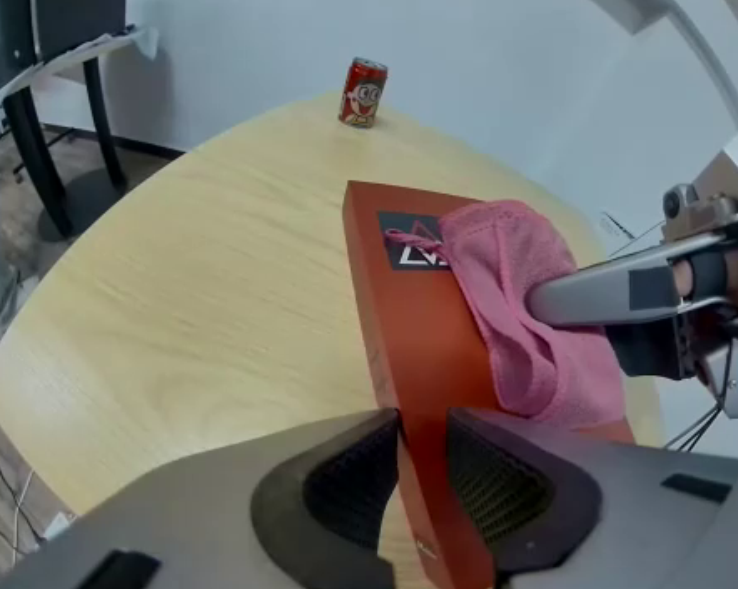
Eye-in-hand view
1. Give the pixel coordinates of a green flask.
The camera can't see the green flask from here.
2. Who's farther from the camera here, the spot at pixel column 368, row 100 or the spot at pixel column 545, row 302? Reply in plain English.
The spot at pixel column 368, row 100 is further.
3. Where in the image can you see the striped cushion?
I can't spot any striped cushion.
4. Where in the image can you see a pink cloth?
column 528, row 309
